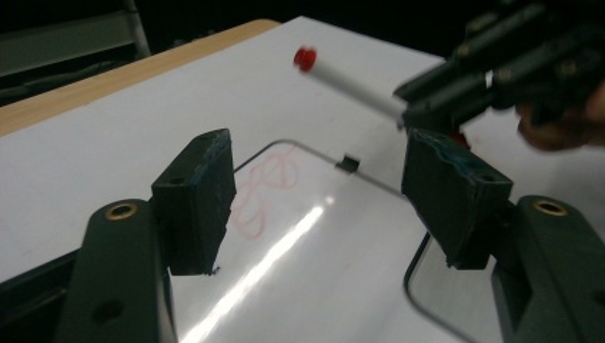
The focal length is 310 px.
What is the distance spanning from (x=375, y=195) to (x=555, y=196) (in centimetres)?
16.2

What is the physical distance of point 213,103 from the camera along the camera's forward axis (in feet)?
1.154

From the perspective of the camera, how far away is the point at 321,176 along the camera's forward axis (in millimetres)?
270

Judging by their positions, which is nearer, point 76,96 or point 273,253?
point 273,253

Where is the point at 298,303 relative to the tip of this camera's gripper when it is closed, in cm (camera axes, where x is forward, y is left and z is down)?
(8.0, 0.7, 8.5)

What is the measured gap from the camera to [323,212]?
0.240 m

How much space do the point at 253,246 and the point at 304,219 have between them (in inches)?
1.72

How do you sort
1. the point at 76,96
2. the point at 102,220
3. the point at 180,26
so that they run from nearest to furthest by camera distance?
1. the point at 102,220
2. the point at 76,96
3. the point at 180,26

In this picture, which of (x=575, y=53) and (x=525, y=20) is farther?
(x=525, y=20)

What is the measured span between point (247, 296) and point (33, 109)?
35.8cm

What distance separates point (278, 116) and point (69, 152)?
0.201 metres

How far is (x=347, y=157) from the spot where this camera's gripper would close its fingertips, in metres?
0.184

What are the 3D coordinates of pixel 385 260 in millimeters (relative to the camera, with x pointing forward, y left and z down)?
(212, -57, 61)

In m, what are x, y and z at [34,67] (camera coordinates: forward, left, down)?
(1.282, 1.117, -0.433)

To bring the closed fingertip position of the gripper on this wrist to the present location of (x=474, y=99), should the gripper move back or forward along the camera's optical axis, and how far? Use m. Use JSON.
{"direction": "forward", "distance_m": 0.046}

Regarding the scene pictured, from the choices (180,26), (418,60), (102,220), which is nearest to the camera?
(102,220)

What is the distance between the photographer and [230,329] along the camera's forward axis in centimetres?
17.5

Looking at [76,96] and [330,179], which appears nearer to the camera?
[330,179]

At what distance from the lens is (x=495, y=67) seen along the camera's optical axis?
17.6cm

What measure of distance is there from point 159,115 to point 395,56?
0.352 meters

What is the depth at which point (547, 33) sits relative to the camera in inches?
6.54

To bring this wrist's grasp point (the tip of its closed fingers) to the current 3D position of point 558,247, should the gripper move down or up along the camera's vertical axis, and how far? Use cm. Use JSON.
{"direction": "down", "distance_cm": 1.9}

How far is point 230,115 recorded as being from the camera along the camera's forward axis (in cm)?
33.8

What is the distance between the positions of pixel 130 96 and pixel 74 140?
0.283 feet

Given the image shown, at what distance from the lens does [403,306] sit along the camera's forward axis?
7.45 inches

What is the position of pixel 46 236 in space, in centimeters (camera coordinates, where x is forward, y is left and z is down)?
(21.5, 18.0, 4.5)

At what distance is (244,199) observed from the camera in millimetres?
246
